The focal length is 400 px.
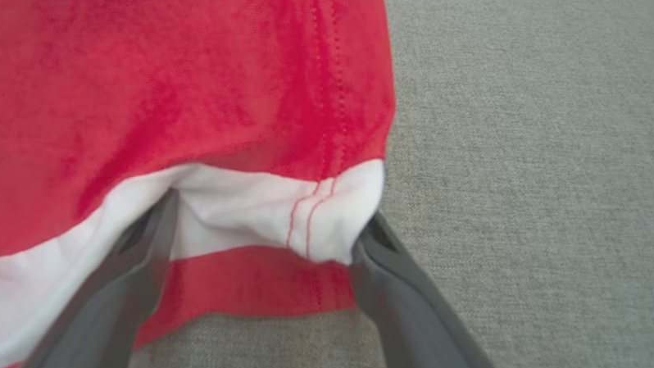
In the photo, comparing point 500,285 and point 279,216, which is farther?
point 500,285

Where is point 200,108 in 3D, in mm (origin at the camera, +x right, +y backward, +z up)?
(-32, -97, 19)

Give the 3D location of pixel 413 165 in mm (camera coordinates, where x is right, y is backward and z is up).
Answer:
(33, -161, 7)

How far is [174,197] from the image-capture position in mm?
100

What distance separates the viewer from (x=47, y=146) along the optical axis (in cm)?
9.2

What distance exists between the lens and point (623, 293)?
0.14m

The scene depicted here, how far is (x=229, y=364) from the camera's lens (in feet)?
0.37

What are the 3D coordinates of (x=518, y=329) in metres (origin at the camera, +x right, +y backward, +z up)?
(0.059, -0.130, -0.045)

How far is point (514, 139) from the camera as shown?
17.5 centimetres

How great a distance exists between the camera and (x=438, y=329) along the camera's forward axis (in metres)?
0.07

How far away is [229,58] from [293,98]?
0.02 m

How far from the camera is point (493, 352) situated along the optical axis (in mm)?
126

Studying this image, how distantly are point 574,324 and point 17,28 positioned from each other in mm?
183

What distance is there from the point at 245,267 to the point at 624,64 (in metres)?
0.22

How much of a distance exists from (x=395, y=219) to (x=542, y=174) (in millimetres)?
65

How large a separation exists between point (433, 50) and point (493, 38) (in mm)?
38

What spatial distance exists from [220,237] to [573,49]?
211 millimetres

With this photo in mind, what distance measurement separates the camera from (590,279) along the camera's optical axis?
0.14m

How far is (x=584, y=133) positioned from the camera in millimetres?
183

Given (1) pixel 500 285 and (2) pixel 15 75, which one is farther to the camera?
(1) pixel 500 285

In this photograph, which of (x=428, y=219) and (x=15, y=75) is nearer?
(x=15, y=75)

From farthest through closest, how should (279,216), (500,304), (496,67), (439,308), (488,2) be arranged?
(488,2), (496,67), (500,304), (279,216), (439,308)

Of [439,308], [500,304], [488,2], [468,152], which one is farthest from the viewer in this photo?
[488,2]
